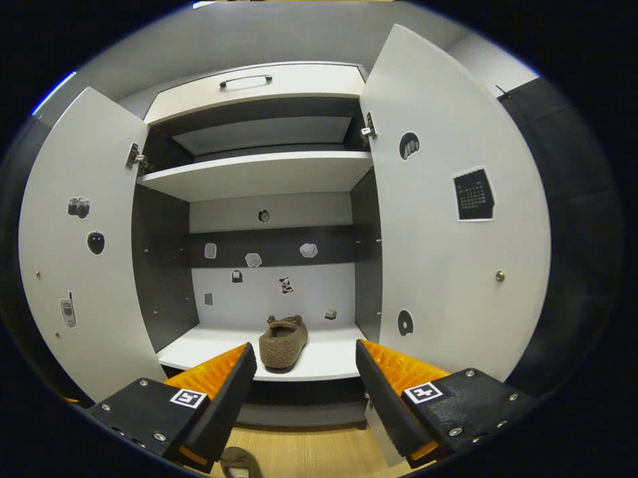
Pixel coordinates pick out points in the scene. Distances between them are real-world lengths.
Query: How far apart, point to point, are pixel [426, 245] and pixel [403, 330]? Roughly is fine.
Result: 0.14 m
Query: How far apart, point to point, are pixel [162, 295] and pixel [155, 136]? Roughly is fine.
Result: 0.49 m
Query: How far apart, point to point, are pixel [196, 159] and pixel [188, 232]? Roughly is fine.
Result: 0.31 m
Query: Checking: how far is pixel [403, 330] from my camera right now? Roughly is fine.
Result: 0.25 m
